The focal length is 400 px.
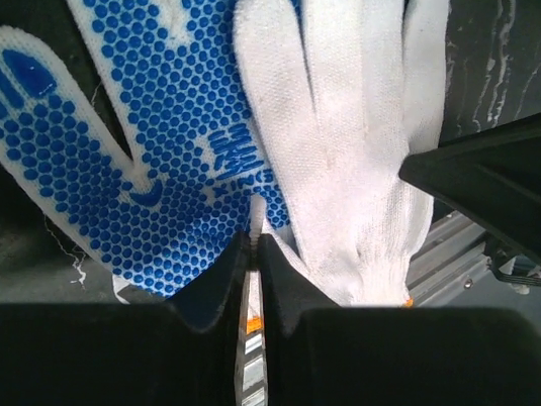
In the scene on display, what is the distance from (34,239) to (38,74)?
57 mm

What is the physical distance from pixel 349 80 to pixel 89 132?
102mm

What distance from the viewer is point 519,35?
0.238 meters

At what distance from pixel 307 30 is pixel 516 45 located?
17.0 cm

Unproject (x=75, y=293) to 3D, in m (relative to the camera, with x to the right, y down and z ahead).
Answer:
(-0.073, 0.034, 0.146)

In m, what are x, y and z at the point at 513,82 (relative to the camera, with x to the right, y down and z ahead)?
(0.156, -0.078, 0.256)

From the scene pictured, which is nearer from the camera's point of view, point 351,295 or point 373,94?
point 373,94

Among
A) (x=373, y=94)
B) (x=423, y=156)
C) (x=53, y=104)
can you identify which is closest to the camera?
(x=53, y=104)

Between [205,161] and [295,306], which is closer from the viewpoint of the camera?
[295,306]

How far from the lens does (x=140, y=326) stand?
33 mm

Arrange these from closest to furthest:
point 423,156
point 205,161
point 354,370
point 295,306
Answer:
point 354,370, point 295,306, point 205,161, point 423,156

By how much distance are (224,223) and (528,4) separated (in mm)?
220

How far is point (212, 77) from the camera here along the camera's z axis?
5.27 inches

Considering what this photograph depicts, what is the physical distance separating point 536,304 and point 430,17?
454 mm

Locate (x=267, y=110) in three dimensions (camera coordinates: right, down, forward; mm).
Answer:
(-1, -34, 143)

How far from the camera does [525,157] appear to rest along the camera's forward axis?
0.565 feet

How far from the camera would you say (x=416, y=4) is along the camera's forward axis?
0.171m

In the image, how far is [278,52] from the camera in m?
0.137

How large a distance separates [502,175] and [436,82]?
0.057 metres

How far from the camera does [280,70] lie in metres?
0.140

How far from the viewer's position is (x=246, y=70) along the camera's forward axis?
0.436 feet

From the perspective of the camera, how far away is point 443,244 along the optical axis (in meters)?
0.301

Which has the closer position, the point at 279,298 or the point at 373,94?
the point at 279,298
